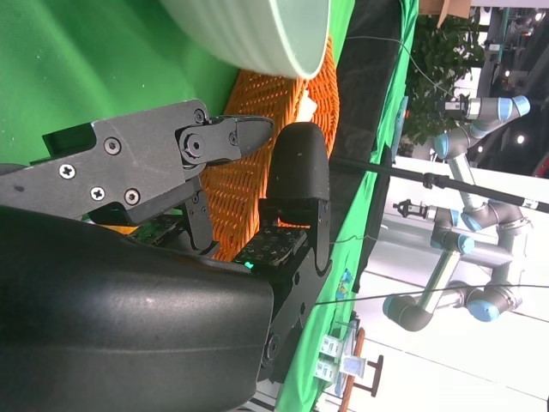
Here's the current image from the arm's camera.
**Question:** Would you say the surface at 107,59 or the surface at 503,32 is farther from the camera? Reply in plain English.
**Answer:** Of the surface at 107,59 and the surface at 503,32, the more remote from the camera is the surface at 503,32.

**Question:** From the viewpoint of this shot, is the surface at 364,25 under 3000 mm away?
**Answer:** Yes

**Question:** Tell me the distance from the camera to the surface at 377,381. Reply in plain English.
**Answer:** The distance between the lens and the surface at 377,381 is 1021 mm.

